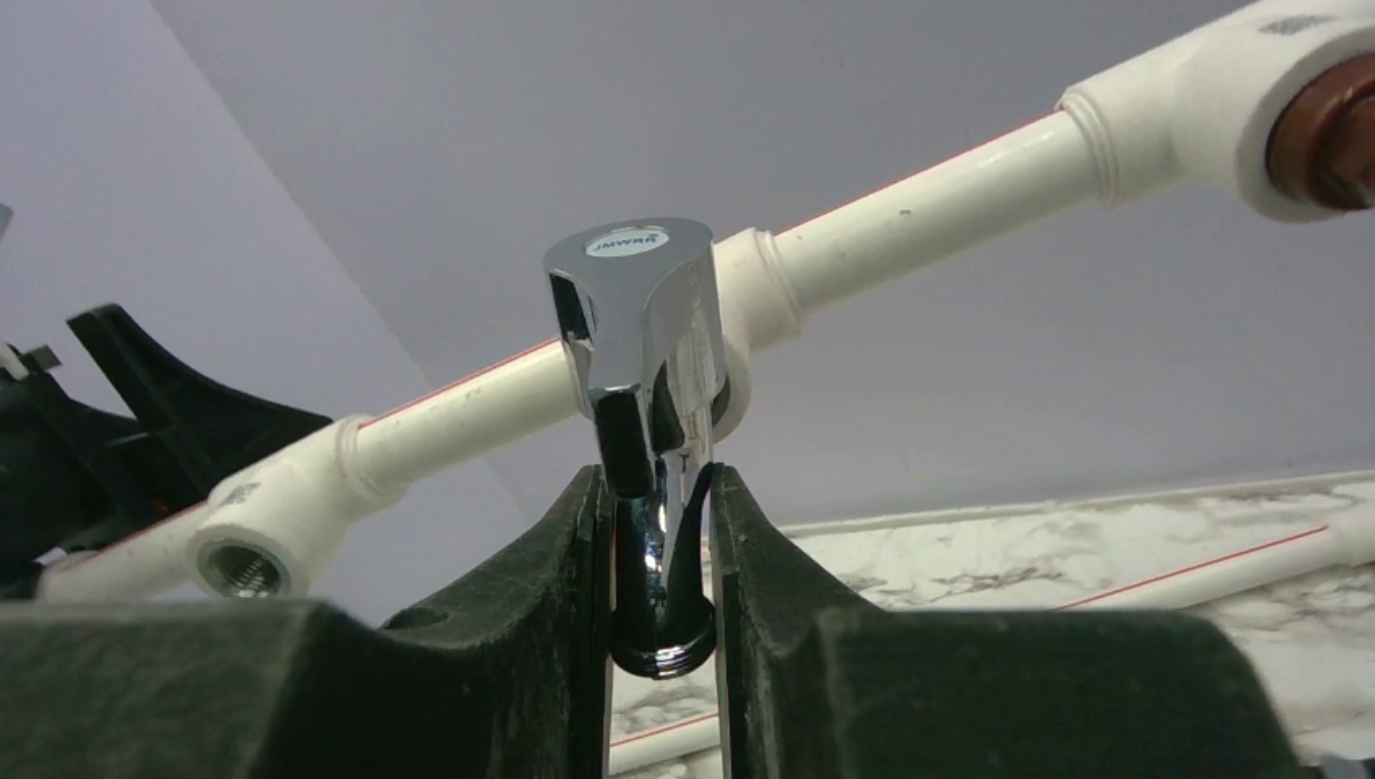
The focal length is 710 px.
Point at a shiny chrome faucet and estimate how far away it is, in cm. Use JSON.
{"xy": [633, 268], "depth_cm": 11.7}
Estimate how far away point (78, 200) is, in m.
0.603
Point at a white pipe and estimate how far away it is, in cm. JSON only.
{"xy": [135, 568], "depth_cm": 25.3}
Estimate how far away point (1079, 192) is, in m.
0.167
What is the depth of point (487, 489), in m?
0.907
